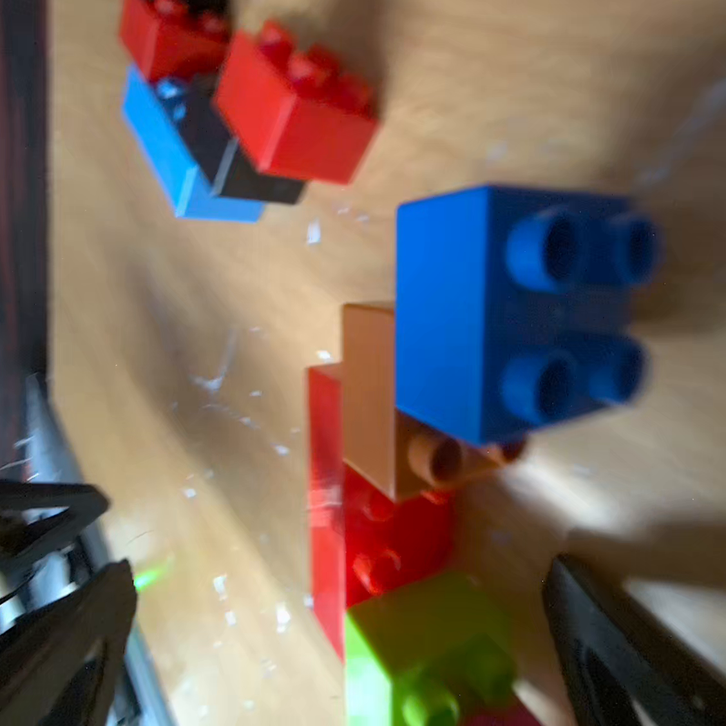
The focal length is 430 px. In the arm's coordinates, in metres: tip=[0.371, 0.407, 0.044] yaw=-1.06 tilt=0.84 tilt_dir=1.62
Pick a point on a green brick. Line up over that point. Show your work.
Green brick: pixel (431, 665)
Going straight down, the gripper lands at: (353, 566)
Offset right in the image ≈ 0.021 m
Offset up in the image ≈ -0.010 m
Image right, in the arm's axes = (cos(yaw), sin(yaw)) = (cos(-1.06), sin(-1.06)) = (0.489, -0.872)
Image up, in the arm's axes = (-sin(yaw), cos(yaw)) = (0.872, 0.489)
Move = offset right × image right + offset up × image up = 0.021 × (0.489, -0.872) + (-0.010) × (0.872, 0.489) = (0.002, -0.023) m
Target = tip + move = (0.371, 0.407) + (0.002, -0.023) = (0.373, 0.384) m
Length of the move = √(0.002² + (-0.023)²) = 0.023 m
Lined up already (within 0.02 m)? 0.023 ≥ 0.02, so no
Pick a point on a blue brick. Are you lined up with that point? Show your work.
Blue brick: pixel (147, 109)
Going straight down, the gripper lands at: (353, 566)
Offset right in the image ≈ -0.093 m
Offset up in the image ≈ 0.116 m
Image right, in the arm's axes = (cos(yaw), sin(yaw)) = (cos(-1.06), sin(-1.06)) = (0.489, -0.872)
Image up, in the arm's axes = (-sin(yaw), cos(yaw)) = (0.872, 0.489)
Move = offset right × image right + offset up × image up = -0.093 × (0.489, -0.872) + 0.116 × (0.872, 0.489) = (0.056, 0.138) m
Target = tip + move = (0.371, 0.407) + (0.056, 0.138) = (0.427, 0.545) m
Length of the move = √(0.056² + 0.138²) = 0.149 m
Lined up (within 0.02 m)? 0.149 ≥ 0.02, so no
